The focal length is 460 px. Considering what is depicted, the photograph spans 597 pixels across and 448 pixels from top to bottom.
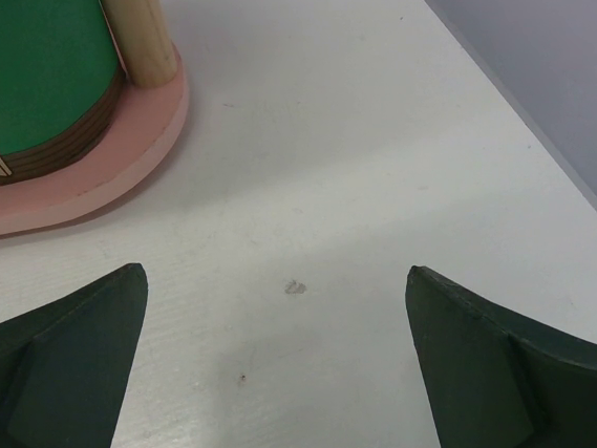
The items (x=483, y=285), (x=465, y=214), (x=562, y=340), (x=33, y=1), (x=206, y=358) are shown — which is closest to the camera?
(x=562, y=340)

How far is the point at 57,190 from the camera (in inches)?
9.31

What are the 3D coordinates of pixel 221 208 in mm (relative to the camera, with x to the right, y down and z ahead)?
(-45, -9, 265)

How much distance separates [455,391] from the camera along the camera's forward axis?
0.355 ft

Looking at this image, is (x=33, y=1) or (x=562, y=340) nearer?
(x=562, y=340)

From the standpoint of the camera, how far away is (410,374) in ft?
0.71

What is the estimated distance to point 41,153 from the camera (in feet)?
0.74

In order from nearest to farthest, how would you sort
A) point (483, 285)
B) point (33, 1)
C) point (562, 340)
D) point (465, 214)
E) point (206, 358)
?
point (562, 340) < point (33, 1) < point (206, 358) < point (483, 285) < point (465, 214)

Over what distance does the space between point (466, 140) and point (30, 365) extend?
0.902ft

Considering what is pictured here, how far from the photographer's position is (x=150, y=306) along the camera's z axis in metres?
0.23

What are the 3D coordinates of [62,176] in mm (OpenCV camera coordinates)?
(-127, -25, 240)

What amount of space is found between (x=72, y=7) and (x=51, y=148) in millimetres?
70

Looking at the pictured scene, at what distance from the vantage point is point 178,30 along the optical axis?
1.147ft

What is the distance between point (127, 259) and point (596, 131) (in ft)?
0.96

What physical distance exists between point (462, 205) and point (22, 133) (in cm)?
23.6

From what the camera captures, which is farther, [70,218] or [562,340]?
[70,218]

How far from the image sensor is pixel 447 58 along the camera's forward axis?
333 mm

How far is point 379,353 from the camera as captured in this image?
22.2cm

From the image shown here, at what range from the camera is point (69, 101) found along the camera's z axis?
0.22 meters

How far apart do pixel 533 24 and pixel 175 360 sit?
1.016ft

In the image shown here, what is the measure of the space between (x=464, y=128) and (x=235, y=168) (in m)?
0.15

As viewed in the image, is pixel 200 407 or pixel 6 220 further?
pixel 6 220

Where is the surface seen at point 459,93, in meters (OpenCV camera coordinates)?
(0.110, -0.089, 0.314)
